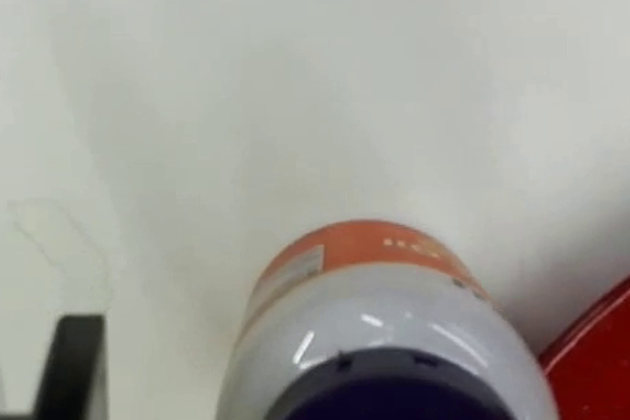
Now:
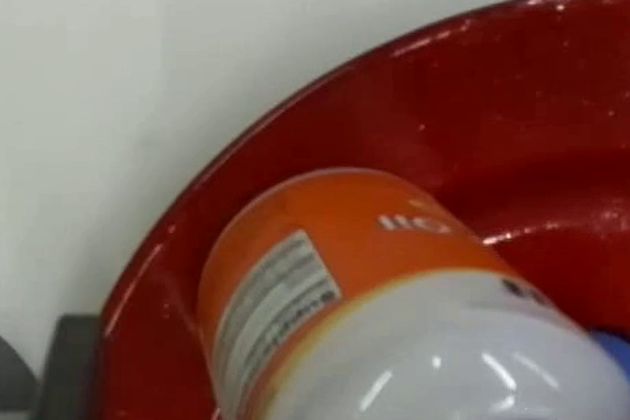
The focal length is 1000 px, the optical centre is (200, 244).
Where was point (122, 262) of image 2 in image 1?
out of view
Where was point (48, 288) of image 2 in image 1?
out of view
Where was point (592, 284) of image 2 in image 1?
out of view
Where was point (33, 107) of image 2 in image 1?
out of view
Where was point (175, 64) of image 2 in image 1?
hidden
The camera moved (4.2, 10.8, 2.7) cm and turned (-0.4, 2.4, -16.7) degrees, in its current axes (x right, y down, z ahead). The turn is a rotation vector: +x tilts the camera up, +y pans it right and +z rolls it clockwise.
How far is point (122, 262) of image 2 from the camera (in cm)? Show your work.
Match in image 1: out of view, so can't triangulate
Depth by eye ~ 25.5 cm
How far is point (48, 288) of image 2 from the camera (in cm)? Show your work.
Match in image 1: out of view, so can't triangulate
Depth by eye ~ 26.1 cm
